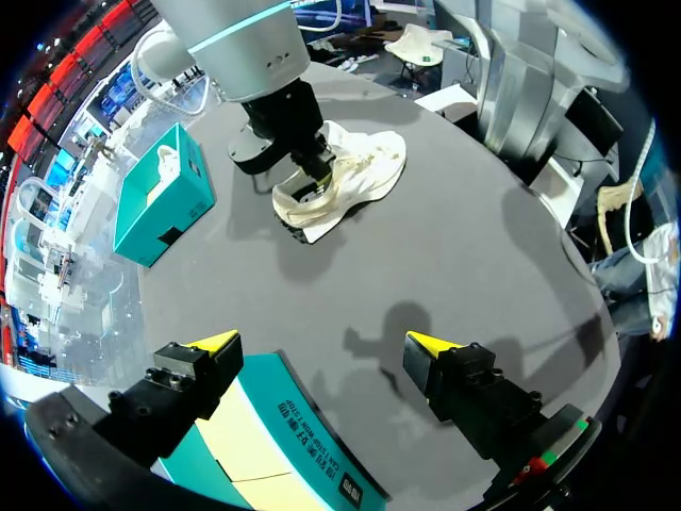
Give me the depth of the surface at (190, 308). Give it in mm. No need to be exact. 423
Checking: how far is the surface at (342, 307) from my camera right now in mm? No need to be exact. 360
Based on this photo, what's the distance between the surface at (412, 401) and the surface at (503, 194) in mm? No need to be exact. 429
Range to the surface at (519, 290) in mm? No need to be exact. 293
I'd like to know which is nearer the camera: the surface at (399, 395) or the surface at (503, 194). surface at (399, 395)
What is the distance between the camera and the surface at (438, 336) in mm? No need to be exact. 308
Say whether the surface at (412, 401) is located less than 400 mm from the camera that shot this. yep
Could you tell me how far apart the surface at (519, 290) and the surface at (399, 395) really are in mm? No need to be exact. 275
